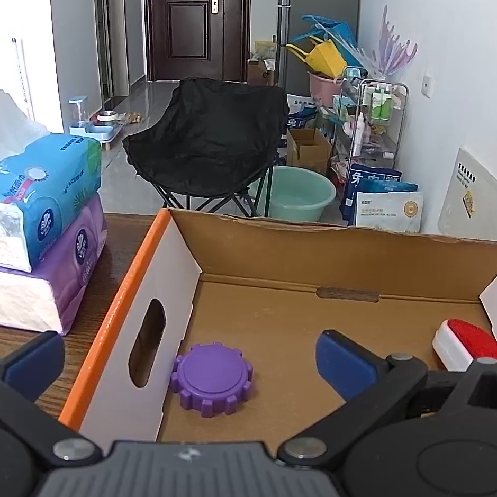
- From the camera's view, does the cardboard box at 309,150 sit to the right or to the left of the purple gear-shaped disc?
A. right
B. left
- A
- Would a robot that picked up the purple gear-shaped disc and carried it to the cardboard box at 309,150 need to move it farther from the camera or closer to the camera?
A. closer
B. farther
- B
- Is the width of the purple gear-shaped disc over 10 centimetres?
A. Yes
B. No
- B
